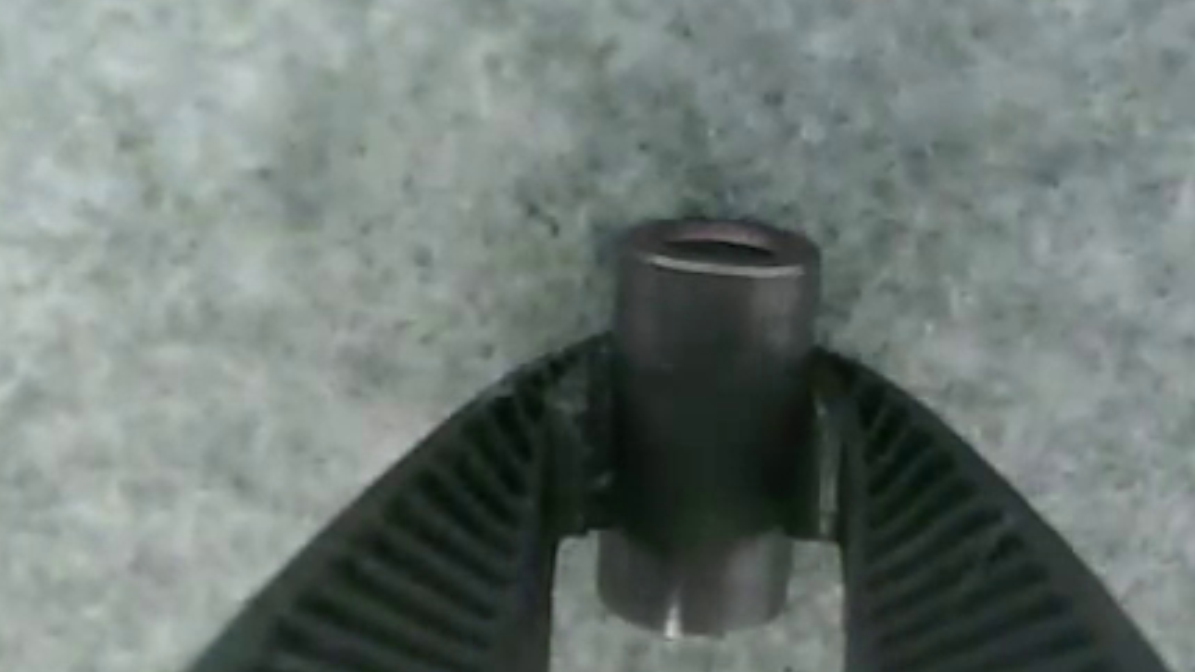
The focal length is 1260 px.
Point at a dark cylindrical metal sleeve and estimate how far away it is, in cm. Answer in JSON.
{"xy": [715, 312], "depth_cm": 10.6}
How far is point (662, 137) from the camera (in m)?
0.115
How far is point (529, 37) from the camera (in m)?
0.114
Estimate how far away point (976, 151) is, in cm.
11.6
